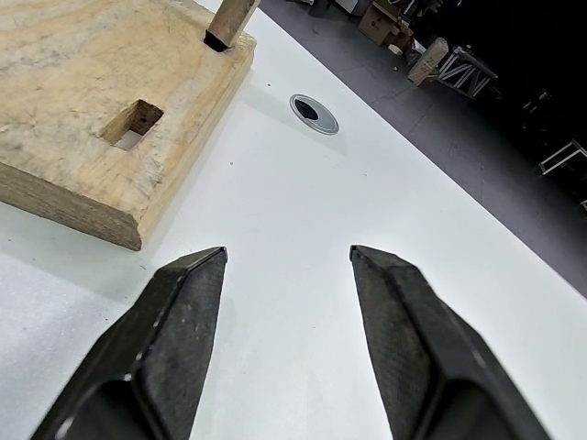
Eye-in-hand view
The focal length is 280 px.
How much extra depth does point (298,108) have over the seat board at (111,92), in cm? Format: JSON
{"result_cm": 14.4}

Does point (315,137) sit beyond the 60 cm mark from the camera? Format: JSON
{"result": false}

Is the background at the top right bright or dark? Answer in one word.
Dark

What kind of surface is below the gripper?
It is a smooth white tabletop.

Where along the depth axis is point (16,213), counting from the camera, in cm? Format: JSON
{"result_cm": 11.1}

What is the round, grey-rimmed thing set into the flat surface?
It looks like a cable hole with a grey rim.

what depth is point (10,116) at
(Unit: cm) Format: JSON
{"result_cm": 10.0}

